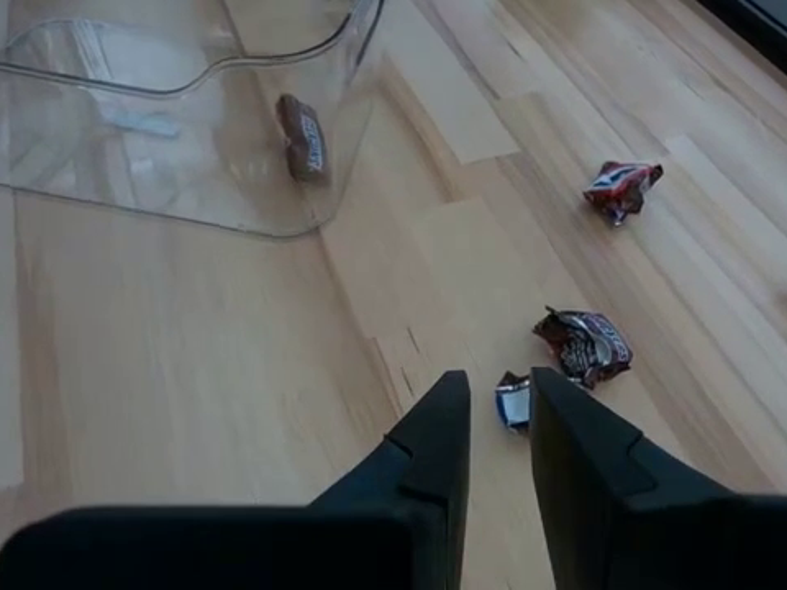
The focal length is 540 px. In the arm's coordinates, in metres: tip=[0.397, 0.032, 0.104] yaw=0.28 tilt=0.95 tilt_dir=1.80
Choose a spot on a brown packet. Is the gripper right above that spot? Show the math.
Brown packet: at (586, 343)
Going straight down, the gripper lands at: (439, 512)
Gap right in the picture ≈ 0.062 m
Gap up in the picture ≈ 0.067 m
Picture right, in the arm's axes = (cos(yaw), sin(yaw)) = (cos(0.28), sin(0.28)) = (0.961, 0.276)
Picture up, in the arm's axes = (-sin(yaw), cos(yaw)) = (-0.276, 0.961)
Move = gap right · picture right + gap up · picture up = 0.062 · (0.961, 0.276) + 0.067 · (-0.276, 0.961) = (0.041, 0.081) m
Goal = tip + move = (0.397, 0.032) + (0.041, 0.081) = (0.438, 0.113) m
Length of the move = √(0.041² + 0.081²) = 0.091 m
Lined up (within 0.02 m)? 0.091 ≥ 0.02, so no
